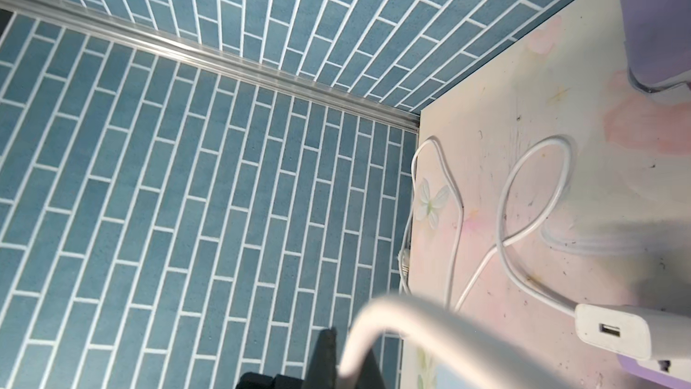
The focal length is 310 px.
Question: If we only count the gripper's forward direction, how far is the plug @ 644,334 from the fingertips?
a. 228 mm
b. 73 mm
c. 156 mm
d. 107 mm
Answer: b

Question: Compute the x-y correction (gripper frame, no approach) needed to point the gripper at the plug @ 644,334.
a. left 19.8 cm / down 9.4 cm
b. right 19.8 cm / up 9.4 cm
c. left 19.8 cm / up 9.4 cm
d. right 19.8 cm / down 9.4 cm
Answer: d

